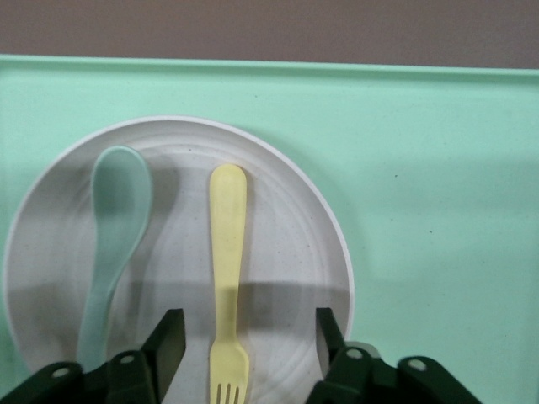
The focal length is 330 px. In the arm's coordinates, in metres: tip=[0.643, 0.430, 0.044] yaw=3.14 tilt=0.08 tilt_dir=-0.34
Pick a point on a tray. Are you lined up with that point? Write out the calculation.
Tray: at (419, 156)
Going straight down, the gripper lands at: (258, 295)
Error right in the picture ≈ 0.096 m
Error up in the picture ≈ 0.083 m
Picture right, in the arm's axes = (cos(yaw), sin(yaw)) = (cos(3.14), sin(3.14)) = (-1.000, 0.002)
Picture up, in the arm's axes = (-sin(yaw), cos(yaw)) = (-0.002, -1.000)
Move = error right × picture right + error up × picture up = 0.096 × (-1.000, 0.002) + 0.083 × (-0.002, -1.000) = (-0.096, -0.083) m
Target = tip + move = (0.643, 0.430) + (-0.096, -0.083) = (0.547, 0.347) m
Distance to move = √((-0.096)² + (-0.083)²) = 0.127 m
Lined up (within 0.02 m)? 0.127 ≥ 0.02, so no
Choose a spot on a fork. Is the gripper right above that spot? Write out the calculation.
Fork: at (229, 359)
Going straight down, the gripper lands at: (258, 295)
Error right in the picture ≈ -0.018 m
Error up in the picture ≈ -0.039 m
Picture right, in the arm's axes = (cos(yaw), sin(yaw)) = (cos(3.14), sin(3.14)) = (-1.000, 0.002)
Picture up, in the arm's axes = (-sin(yaw), cos(yaw)) = (-0.002, -1.000)
Move = error right × picture right + error up × picture up = -0.018 × (-1.000, 0.002) + (-0.039) × (-0.002, -1.000) = (0.018, 0.039) m
Target = tip + move = (0.643, 0.430) + (0.018, 0.039) = (0.661, 0.469) m
Distance to move = √(0.018² + 0.039²) = 0.043 m
Lined up (within 0.02 m)? 0.043 ≥ 0.02, so no
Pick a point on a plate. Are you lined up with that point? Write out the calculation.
Plate: at (296, 267)
Going straight down, the gripper lands at: (258, 295)
Error right in the picture ≈ 0.024 m
Error up in the picture ≈ 0.017 m
Picture right, in the arm's axes = (cos(yaw), sin(yaw)) = (cos(3.14), sin(3.14)) = (-1.000, 0.002)
Picture up, in the arm's axes = (-sin(yaw), cos(yaw)) = (-0.002, -1.000)
Move = error right × picture right + error up × picture up = 0.024 × (-1.000, 0.002) + 0.017 × (-0.002, -1.000) = (-0.024, -0.017) m
Target = tip + move = (0.643, 0.430) + (-0.024, -0.017) = (0.619, 0.413) m
Distance to move = √((-0.024)² + (-0.017)²) = 0.029 m
Lined up (within 0.02 m)? 0.029 ≥ 0.02, so no
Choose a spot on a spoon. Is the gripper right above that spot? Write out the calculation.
Spoon: at (122, 188)
Going straight down, the gripper lands at: (258, 295)
Error right in the picture ≈ -0.075 m
Error up in the picture ≈ 0.067 m
Picture right, in the arm's axes = (cos(yaw), sin(yaw)) = (cos(3.14), sin(3.14)) = (-1.000, 0.002)
Picture up, in the arm's axes = (-sin(yaw), cos(yaw)) = (-0.002, -1.000)
Move = error right × picture right + error up × picture up = -0.075 × (-1.000, 0.002) + 0.067 × (-0.002, -1.000) = (0.075, -0.067) m
Target = tip + move = (0.643, 0.430) + (0.075, -0.067) = (0.718, 0.363) m
Distance to move = √(0.075² + (-0.067)²) = 0.101 m
Lined up (within 0.02 m)? 0.101 ≥ 0.02, so no
